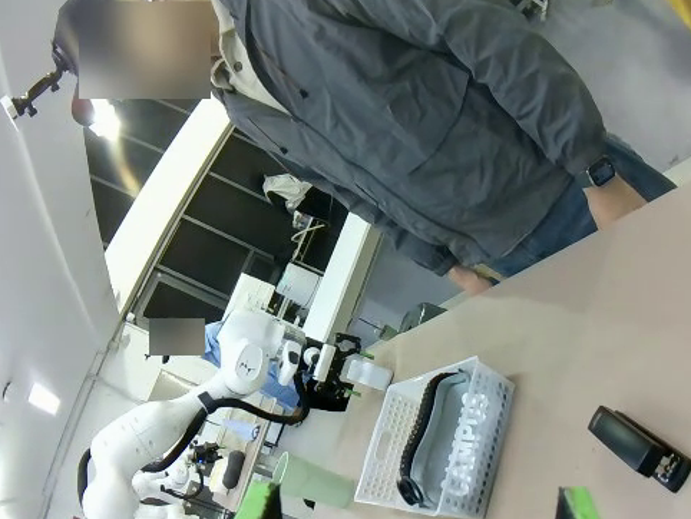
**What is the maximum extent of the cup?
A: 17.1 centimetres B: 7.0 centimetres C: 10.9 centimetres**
A

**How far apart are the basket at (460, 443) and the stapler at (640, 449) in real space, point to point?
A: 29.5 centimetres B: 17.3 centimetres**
A

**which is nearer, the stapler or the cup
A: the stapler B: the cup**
A

